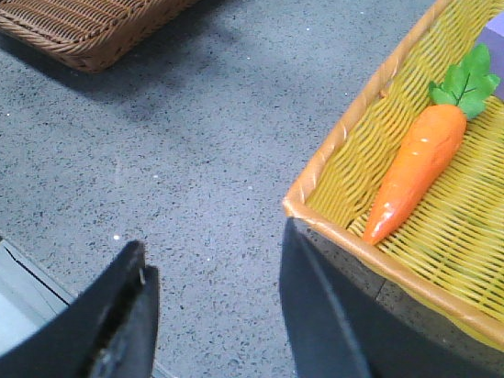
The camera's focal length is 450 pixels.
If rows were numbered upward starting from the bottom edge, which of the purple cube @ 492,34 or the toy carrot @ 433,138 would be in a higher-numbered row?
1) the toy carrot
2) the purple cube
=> 2)
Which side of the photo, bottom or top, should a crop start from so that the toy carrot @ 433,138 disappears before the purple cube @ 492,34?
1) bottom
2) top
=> 1)
